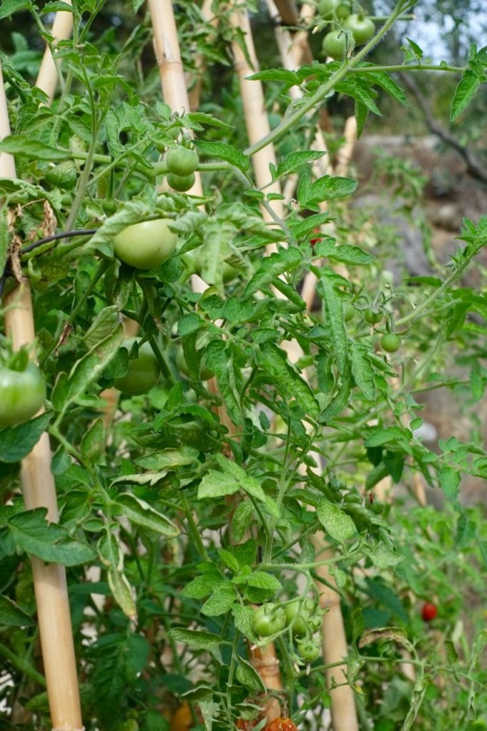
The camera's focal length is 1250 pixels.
At what distance from the camera does the cluster of green tomatoes near (295, 622) appear (feet)? Round it. Use a full sentence. The z-distance from the camera to the cluster of green tomatoes near (295, 622) is 4ft.
For the cluster of green tomatoes near (295, 622), is its width over 0.12ft? yes
Which is nearer to the camera, would you say: the bamboo cane near (318, 542) or the serrated green leaf near (194, 638)? Use a full sentence. For the bamboo cane near (318, 542) versus the serrated green leaf near (194, 638), closer to the camera is the serrated green leaf.
Let me know whether the green tomato near (146, 243) exceeds 0.1ft in width. yes
